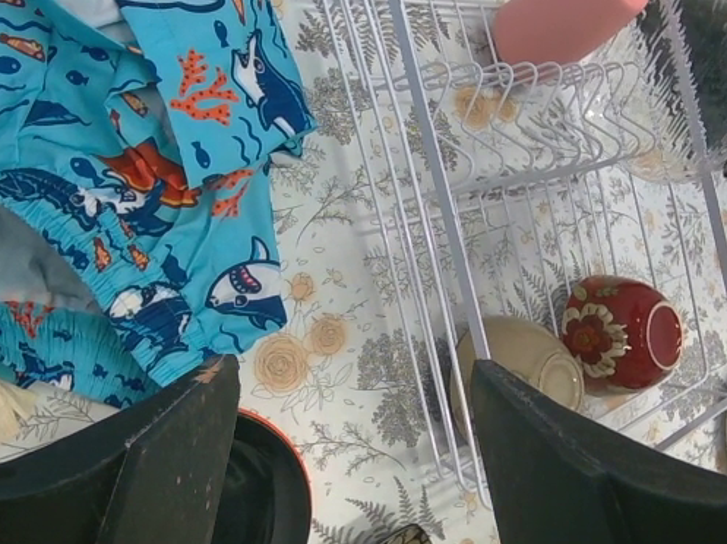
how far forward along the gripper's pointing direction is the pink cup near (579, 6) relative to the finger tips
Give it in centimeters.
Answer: Still 37.0 centimeters.
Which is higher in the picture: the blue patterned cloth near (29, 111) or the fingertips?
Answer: In the picture, the blue patterned cloth near (29, 111) appears higher than the fingertips.
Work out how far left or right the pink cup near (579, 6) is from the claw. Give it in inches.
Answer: 6.6 inches to the right.
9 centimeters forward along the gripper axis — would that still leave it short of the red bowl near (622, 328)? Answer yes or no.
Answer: Yes
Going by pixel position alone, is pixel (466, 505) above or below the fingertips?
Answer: Pixel (466, 505) appears below the fingertips in the picture.
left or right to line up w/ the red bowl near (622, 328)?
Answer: Easy: right.
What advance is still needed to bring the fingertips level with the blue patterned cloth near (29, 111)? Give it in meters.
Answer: I'd say 0.189 meters.
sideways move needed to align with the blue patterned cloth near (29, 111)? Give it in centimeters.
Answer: 17.6 centimeters to the left, more or less.
